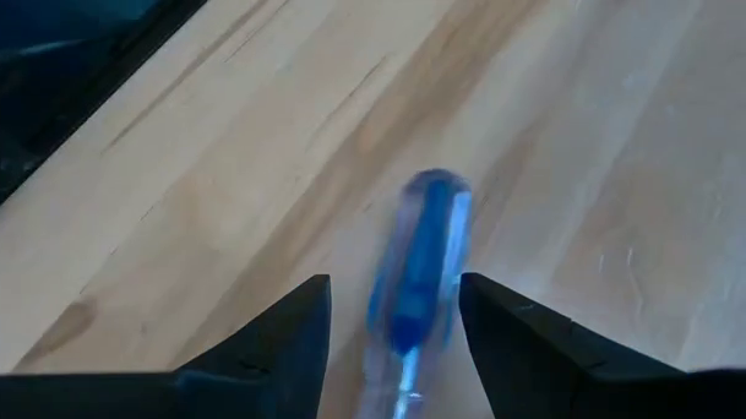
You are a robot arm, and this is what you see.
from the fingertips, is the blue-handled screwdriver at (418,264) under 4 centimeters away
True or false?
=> true
